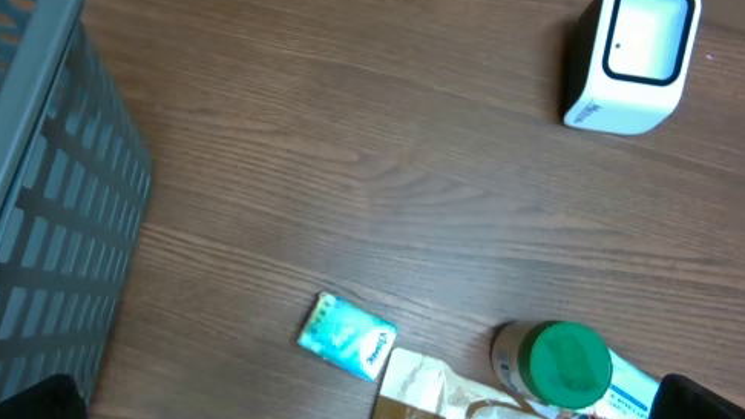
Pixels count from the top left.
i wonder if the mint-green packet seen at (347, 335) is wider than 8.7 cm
no
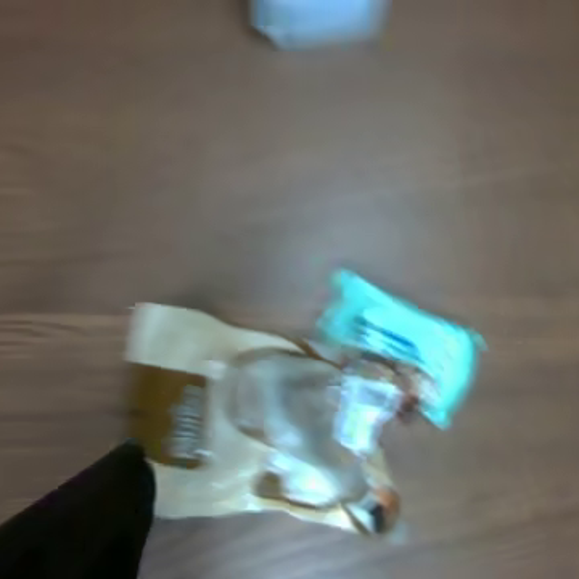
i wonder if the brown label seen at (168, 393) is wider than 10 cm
no
